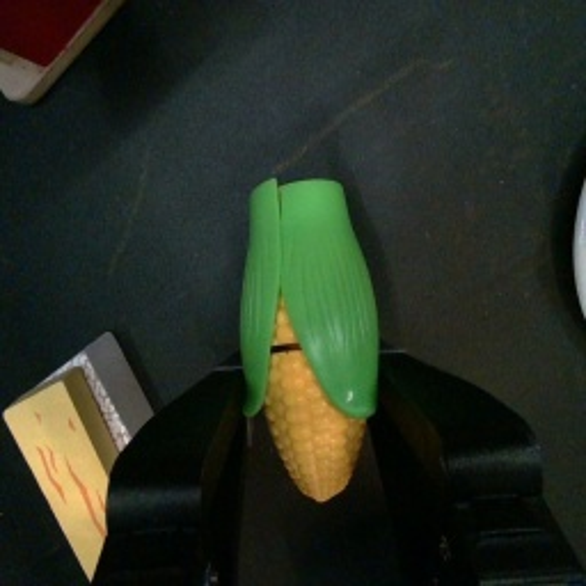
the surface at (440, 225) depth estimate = 0.146 m
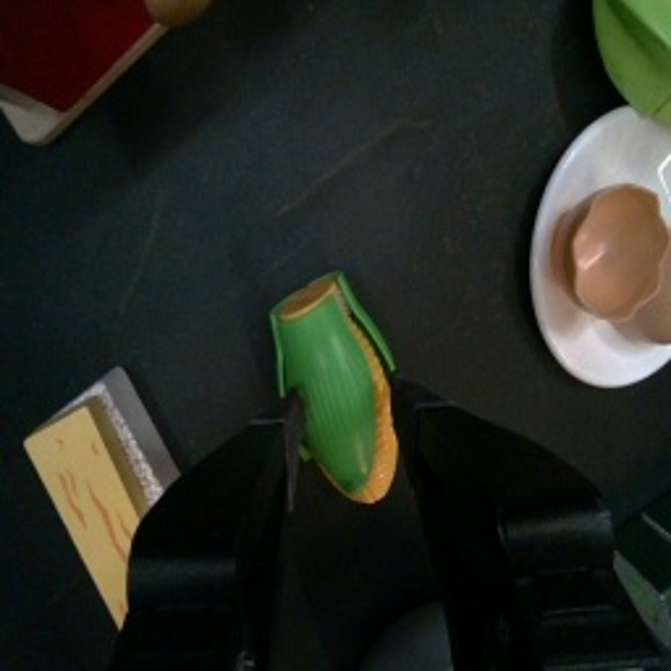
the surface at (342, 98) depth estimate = 0.179 m
